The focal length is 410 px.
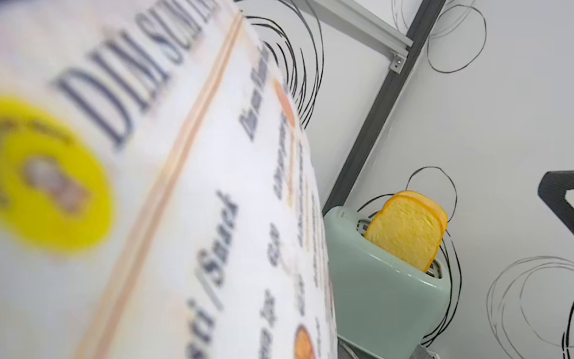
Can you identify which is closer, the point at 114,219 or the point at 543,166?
the point at 114,219

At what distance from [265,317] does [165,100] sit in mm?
36

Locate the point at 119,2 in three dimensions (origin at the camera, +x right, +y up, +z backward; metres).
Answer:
(-0.027, 0.026, -0.076)

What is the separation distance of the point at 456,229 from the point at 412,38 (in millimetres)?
369

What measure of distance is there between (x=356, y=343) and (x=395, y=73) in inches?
20.82

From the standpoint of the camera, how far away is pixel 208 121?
7.6 cm

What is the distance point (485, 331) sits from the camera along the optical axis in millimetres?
688

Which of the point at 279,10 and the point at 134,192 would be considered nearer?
the point at 134,192

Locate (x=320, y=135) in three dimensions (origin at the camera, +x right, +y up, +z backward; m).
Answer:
(0.073, 0.078, -0.855)

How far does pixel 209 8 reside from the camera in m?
0.100

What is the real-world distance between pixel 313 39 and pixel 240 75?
2.214 feet

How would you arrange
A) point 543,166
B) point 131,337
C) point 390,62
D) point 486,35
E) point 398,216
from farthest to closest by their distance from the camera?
point 390,62
point 486,35
point 543,166
point 398,216
point 131,337

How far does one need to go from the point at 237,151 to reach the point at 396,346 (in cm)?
59.9

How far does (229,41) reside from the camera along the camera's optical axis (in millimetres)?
99

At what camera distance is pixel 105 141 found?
0.190 feet

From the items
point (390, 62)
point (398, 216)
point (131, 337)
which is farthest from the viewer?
point (390, 62)

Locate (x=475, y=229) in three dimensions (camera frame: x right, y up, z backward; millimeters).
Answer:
(356, -89, -727)

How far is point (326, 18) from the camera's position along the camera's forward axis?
2.394 ft

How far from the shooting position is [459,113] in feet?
2.565

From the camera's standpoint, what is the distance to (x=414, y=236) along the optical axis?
0.588 metres

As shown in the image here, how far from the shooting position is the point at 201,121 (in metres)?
0.074

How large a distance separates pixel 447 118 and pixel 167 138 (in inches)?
32.01
